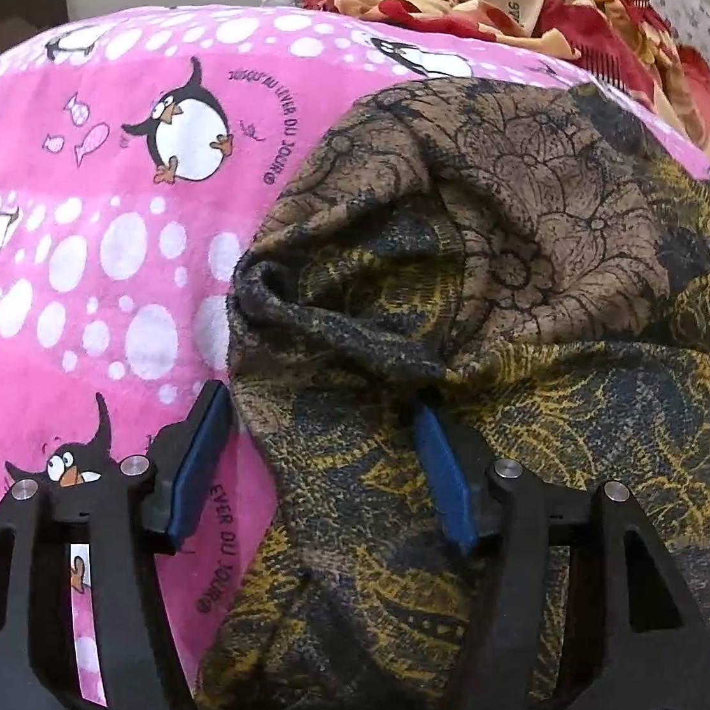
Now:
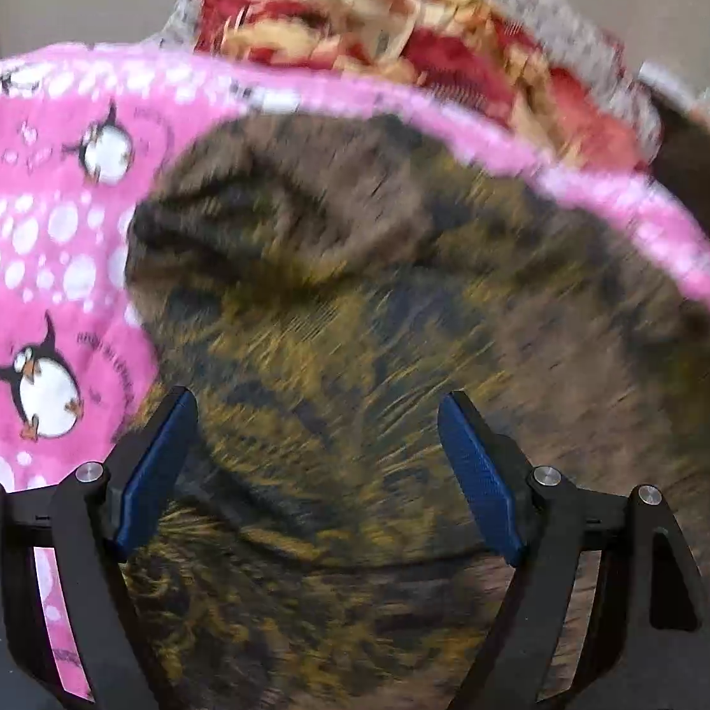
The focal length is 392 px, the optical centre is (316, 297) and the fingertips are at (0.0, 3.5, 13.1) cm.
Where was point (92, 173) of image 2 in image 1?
[165, 165]
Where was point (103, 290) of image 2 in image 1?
[190, 368]
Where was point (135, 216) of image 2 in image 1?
[244, 253]
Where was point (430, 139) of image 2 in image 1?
[643, 130]
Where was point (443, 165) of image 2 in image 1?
[666, 170]
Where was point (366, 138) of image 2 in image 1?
[577, 126]
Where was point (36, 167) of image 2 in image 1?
[87, 157]
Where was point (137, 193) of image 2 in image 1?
[239, 205]
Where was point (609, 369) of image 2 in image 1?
out of view
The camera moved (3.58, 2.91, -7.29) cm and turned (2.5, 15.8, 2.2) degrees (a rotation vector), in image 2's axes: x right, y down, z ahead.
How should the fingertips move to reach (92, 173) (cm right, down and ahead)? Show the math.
In image 1: (165, 165)
Lens distortion: too large to triangulate
Depth by eye ≈ 18.3 cm
Right of the camera ≈ -12.4 cm
Down from the camera ≈ -6.9 cm
From the fingertips = (right, down, depth) - fingertips = (-12.4, -6.9, 18.3) - (0.0, 3.5, 13.1) = (-12.4, -10.4, 5.2) cm
Between the fingers? no
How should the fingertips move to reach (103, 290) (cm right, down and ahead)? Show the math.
In image 1: (190, 368)
Lens distortion: noticeable, but triangulation still works here
Corrected for the turn = (190, 368) rotated by (-2.5, -15.8, -2.2) degrees = (57, 405)
Shift in y = 405 - 290 = 115 px
Pixels from centre = 405 - 297 = 108 px
Depth = (focal length × move down - pixels from centre × move ahead) / shift = (392 × 2.91 - 108 × (-7.29)) / 115 = (1140.72 - (-787.32)) / 115 = 1928.04 / 115 = 16.8 cm
Right of the camera ≈ -10.2 cm
Down from the camera ≈ -0.3 cm
From the fingertips = (right, down, depth) - fingertips = (-10.2, -0.3, 16.8) - (0.0, 3.5, 13.1) = (-10.2, -3.8, 3.7) cm
Between the fingers? no
